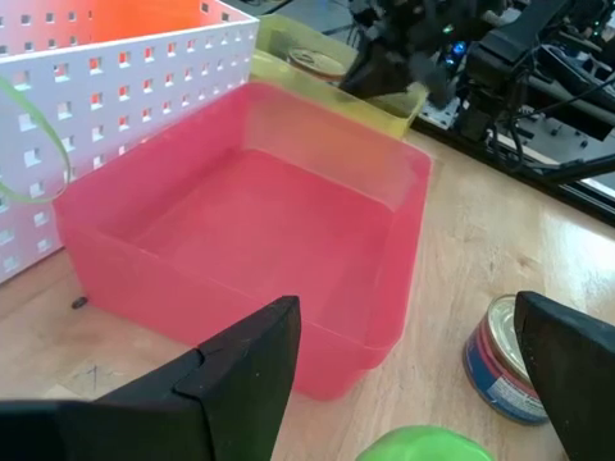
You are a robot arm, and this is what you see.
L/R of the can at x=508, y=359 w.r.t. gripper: Right
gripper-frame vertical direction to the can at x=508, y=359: Down
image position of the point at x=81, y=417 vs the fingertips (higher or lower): Lower
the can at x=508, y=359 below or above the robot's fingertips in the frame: Below
